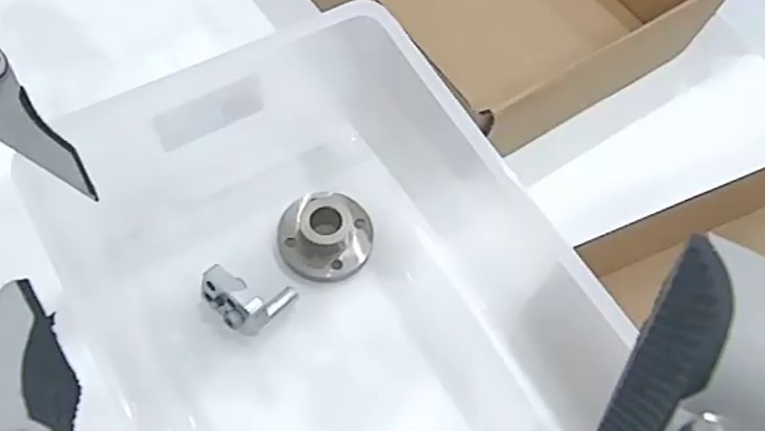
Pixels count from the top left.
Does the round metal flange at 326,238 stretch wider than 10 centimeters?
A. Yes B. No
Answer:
B
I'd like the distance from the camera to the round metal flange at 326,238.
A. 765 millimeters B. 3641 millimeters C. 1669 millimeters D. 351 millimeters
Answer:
D
